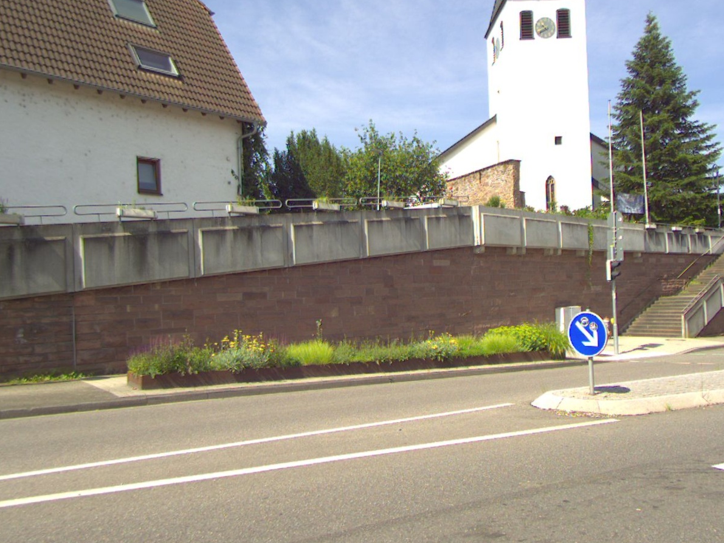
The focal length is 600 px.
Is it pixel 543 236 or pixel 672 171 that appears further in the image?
pixel 672 171

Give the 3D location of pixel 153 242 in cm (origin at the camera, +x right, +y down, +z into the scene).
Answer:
(-431, -57, 1225)

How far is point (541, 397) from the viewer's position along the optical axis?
8427mm

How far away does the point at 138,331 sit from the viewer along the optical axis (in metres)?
12.1

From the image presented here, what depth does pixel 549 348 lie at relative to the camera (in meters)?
17.0

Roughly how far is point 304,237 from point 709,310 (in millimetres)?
20514

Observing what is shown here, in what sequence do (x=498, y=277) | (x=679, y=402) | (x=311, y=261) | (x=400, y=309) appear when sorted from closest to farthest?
1. (x=679, y=402)
2. (x=311, y=261)
3. (x=400, y=309)
4. (x=498, y=277)

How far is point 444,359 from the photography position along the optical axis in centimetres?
1430

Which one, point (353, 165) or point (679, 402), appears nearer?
point (679, 402)

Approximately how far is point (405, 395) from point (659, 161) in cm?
3581

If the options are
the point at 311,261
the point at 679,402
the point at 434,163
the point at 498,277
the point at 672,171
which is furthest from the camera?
the point at 434,163

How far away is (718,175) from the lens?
125 ft

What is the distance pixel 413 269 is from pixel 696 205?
99.5 feet

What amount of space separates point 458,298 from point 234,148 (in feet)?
28.2

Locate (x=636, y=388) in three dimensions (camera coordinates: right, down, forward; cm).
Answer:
(386, 159, 853)

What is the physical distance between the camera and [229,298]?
13.6 metres

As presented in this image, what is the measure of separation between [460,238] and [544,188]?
28.0 metres

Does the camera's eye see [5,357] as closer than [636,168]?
Yes

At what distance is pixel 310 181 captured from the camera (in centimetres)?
2339

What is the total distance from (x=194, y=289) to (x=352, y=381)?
4.12 m

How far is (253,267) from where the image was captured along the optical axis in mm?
14118

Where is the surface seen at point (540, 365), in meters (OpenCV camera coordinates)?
(4.46, 2.27, 15.09)

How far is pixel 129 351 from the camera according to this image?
11.9 meters
